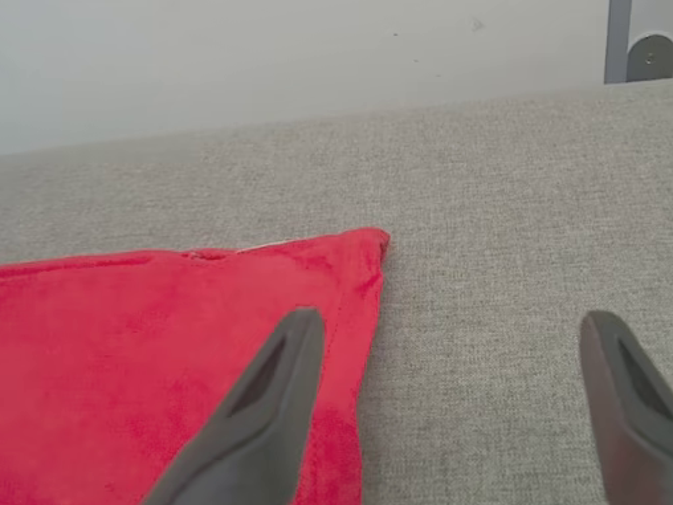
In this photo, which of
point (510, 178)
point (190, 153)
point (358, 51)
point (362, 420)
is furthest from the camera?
point (358, 51)

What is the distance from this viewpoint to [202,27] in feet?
1.719

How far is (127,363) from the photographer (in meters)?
0.234

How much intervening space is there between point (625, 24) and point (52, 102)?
1.533 feet

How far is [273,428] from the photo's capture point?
0.083 metres

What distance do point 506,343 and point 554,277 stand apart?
3.5 cm

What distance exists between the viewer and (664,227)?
23.6 centimetres

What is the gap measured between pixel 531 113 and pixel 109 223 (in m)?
0.207

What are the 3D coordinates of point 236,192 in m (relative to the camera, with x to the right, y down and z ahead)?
(-0.044, -0.028, 0.313)

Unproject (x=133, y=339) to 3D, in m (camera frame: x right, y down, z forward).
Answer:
(-0.069, 0.030, 0.243)

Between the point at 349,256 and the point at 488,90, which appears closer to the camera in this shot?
the point at 349,256

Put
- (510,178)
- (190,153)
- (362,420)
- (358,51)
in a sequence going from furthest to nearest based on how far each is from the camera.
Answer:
(358,51) → (190,153) → (510,178) → (362,420)

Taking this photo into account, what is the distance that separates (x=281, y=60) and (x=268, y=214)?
27.8 cm

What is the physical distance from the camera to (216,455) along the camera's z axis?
0.079 metres

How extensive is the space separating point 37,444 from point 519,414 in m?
0.148

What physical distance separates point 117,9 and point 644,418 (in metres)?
0.526

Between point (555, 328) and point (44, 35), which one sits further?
point (44, 35)

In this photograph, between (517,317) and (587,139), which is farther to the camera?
(587,139)

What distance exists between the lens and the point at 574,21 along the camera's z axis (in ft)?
1.604

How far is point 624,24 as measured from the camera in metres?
0.491

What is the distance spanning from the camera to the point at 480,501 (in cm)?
17.3

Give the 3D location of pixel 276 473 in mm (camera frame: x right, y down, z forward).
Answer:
(-7, 28, 84)

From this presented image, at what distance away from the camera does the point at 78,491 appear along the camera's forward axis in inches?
7.86
